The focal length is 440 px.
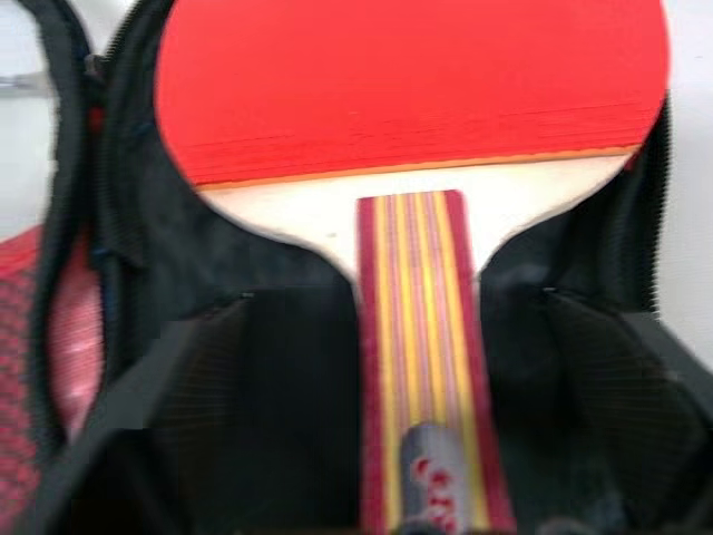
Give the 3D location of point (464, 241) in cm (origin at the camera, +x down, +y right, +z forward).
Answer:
(-0.6, 2.7, 10.4)

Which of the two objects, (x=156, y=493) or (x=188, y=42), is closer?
(x=156, y=493)

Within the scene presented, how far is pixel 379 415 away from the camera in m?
0.088

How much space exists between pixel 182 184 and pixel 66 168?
34 millimetres

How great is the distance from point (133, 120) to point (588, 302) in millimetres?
147

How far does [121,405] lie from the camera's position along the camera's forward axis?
0.209 feet

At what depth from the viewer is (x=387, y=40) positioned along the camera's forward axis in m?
0.126

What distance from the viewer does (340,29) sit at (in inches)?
5.03

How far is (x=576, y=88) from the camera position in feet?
0.377

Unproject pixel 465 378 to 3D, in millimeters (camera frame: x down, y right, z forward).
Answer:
(22, 23, 89)

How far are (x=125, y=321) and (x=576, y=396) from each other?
0.110m

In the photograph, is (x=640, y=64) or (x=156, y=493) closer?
(x=156, y=493)

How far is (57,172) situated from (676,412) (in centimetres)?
15.5

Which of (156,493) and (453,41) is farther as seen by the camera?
(453,41)

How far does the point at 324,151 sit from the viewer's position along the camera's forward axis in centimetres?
11.9

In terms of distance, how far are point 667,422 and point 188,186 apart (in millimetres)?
123

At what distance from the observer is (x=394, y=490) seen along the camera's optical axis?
0.078 metres

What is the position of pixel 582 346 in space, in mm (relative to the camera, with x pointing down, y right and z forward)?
(16, 47, 89)

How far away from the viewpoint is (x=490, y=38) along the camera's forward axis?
12.2 centimetres

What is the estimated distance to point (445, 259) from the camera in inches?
4.02

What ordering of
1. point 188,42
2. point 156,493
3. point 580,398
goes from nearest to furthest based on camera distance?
point 156,493 < point 580,398 < point 188,42

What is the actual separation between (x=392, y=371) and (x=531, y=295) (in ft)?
0.156

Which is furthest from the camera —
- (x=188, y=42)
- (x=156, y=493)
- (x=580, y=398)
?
(x=188, y=42)
